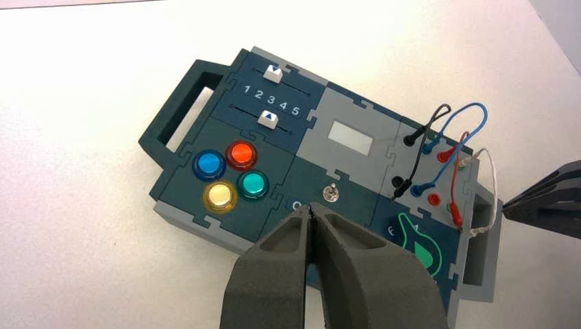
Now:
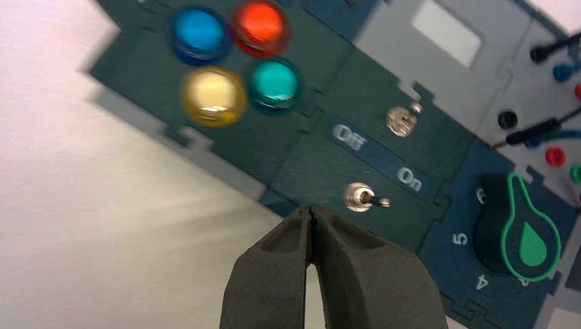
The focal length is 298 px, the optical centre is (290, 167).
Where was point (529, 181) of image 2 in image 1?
[421, 216]
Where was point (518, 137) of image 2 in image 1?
[398, 192]
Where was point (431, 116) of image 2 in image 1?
[349, 187]
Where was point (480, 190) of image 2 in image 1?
[390, 227]
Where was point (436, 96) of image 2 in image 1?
[349, 175]
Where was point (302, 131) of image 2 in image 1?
[272, 208]
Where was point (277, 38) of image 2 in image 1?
[250, 159]
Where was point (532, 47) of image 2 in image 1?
[403, 137]
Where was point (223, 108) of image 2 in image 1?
[225, 202]
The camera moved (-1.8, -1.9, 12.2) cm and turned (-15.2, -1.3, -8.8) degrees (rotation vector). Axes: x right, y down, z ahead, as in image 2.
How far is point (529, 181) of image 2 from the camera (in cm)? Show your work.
Match in image 1: (421, 216)
Lens distortion: small
Without the rotation = (421, 216) rotated by (15.2, 1.3, 8.8) degrees = (424, 157)
Disparity in x = 424 - 529 = -105 px
Pixels from centre = 424 - 290 = 134 px
Depth = (focal length * move right - pixels from centre * move ahead) / disparity = (298 * (-1.8) - 134 * 12.2) / (-105) = (-536.4 - 1634.8) / (-105) = -2171.2 / (-105) = 20.7 cm
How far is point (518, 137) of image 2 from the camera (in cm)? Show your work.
Match in image 1: (398, 192)
Lens distortion: small
Without the rotation = (398, 192) rotated by (15.2, 1.3, 8.8) degrees = (407, 130)
Disparity in x = 407 - 518 = -111 px
Pixels from centre = 407 - 290 = 117 px
Depth = (focal length * move right - pixels from centre * move ahead) / disparity = (298 * (-1.8) - 117 * 12.2) / (-111) = (-536.4 - 1427.4) / (-111) = -1963.8 / (-111) = 17.7 cm
